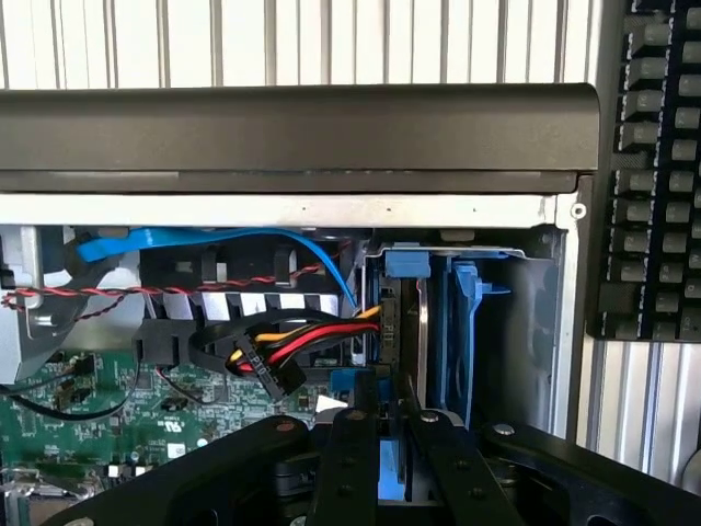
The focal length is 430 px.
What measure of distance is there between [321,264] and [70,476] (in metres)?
0.287

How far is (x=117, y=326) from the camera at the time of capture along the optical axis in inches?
12.93

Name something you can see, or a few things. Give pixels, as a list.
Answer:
- disk [400, 479]

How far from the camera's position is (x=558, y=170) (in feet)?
0.452

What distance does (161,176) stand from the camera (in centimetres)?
14.7

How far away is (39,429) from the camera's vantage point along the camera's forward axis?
0.329m

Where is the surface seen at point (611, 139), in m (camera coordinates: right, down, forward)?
(0.174, -0.085, 0.284)

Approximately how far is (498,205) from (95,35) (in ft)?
1.093

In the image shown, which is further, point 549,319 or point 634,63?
point 634,63

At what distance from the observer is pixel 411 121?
13.9 centimetres

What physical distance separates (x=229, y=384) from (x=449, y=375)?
6.90 inches

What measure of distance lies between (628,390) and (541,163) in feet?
0.878

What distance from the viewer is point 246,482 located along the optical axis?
9.1cm

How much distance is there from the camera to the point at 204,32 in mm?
314

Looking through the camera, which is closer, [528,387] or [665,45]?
[528,387]

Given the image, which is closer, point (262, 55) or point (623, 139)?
point (623, 139)

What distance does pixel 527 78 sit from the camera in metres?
0.304

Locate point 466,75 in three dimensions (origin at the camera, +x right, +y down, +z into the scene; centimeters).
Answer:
(8.3, -13.8, 30.7)
